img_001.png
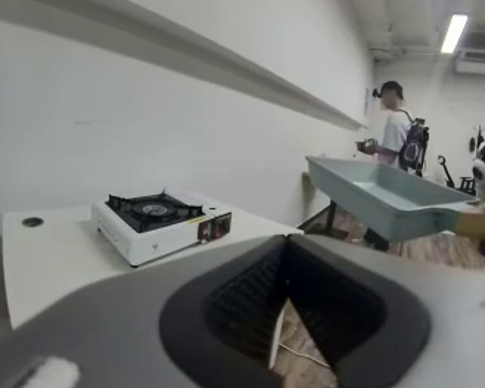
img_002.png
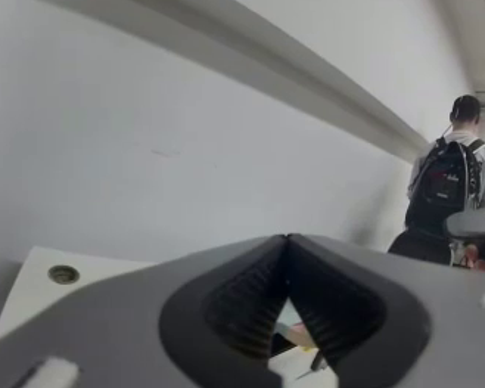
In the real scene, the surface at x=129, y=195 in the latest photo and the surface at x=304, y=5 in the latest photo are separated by 0.799 m, point to point.
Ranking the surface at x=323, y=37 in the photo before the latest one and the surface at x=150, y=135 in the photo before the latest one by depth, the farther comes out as the surface at x=323, y=37 in the photo before the latest one.
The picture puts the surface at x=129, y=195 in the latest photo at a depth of 0.626 m.
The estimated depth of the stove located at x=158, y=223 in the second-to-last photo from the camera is 0.549 m.
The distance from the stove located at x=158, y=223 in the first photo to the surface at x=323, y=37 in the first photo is 2.218 m.
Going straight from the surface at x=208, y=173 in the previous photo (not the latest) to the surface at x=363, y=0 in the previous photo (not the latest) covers 3.268 m.
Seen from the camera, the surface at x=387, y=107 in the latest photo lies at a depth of 0.875 m.
